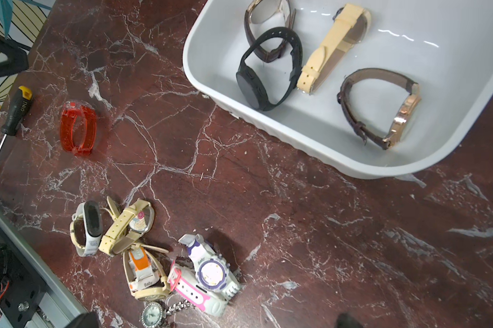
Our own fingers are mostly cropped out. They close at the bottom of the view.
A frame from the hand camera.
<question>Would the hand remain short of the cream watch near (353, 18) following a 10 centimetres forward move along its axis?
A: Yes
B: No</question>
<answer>A: Yes</answer>
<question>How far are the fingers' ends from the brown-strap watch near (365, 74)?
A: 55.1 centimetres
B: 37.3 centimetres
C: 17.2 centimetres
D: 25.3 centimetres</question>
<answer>D: 25.3 centimetres</answer>
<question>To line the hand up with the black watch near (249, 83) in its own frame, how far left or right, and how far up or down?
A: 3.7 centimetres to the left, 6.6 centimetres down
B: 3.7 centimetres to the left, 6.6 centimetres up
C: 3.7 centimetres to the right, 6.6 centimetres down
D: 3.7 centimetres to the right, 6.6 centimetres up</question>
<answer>D: 3.7 centimetres to the right, 6.6 centimetres up</answer>
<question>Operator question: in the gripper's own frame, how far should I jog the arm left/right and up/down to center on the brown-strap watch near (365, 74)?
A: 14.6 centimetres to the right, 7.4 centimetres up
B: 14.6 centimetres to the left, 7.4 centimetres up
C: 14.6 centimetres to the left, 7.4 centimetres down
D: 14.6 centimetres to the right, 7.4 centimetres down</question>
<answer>A: 14.6 centimetres to the right, 7.4 centimetres up</answer>
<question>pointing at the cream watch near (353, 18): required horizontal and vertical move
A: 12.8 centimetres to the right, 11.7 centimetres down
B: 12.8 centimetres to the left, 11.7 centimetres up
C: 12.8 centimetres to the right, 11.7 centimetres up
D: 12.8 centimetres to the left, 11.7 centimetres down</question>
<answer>C: 12.8 centimetres to the right, 11.7 centimetres up</answer>
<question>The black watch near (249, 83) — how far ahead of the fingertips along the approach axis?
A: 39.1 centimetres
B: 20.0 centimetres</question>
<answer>B: 20.0 centimetres</answer>
